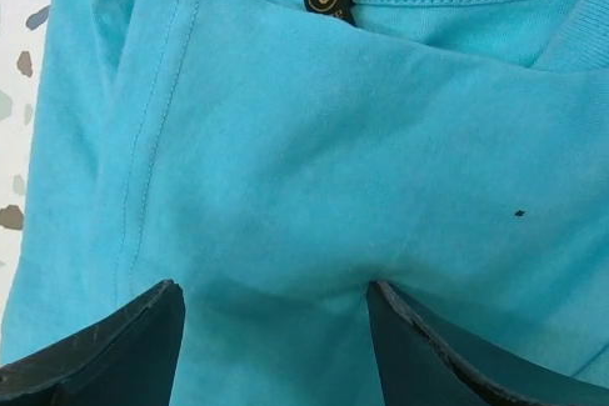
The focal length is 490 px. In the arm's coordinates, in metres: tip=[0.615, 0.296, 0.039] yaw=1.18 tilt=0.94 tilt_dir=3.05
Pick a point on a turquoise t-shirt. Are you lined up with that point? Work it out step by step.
Turquoise t-shirt: at (462, 148)
Going straight down, the gripper lands at: (275, 290)
Error right in the image ≈ 0.054 m
Error up in the image ≈ 0.040 m
Image right, in the arm's axes = (cos(yaw), sin(yaw)) = (cos(1.18), sin(1.18)) = (0.381, 0.925)
Image up, in the arm's axes = (-sin(yaw), cos(yaw)) = (-0.925, 0.381)
Move = error right × image right + error up × image up = 0.054 × (0.381, 0.925) + 0.040 × (-0.925, 0.381) = (-0.016, 0.065) m
Target = tip + move = (0.615, 0.296) + (-0.016, 0.065) = (0.599, 0.361) m
Distance to move = √((-0.016)² + 0.065²) = 0.067 m
Lined up (within 0.02 m)? 0.067 ≥ 0.02, so no
